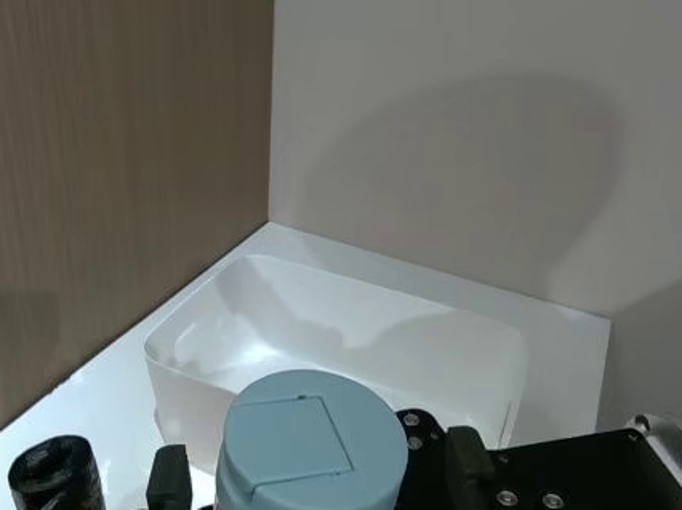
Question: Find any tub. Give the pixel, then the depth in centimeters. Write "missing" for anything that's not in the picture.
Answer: 306,475, 16.5 centimetres

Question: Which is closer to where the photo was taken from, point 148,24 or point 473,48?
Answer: point 148,24

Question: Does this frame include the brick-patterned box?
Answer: no

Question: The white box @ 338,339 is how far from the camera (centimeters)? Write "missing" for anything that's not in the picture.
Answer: about 66.7 centimetres

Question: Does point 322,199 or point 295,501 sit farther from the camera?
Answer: point 322,199

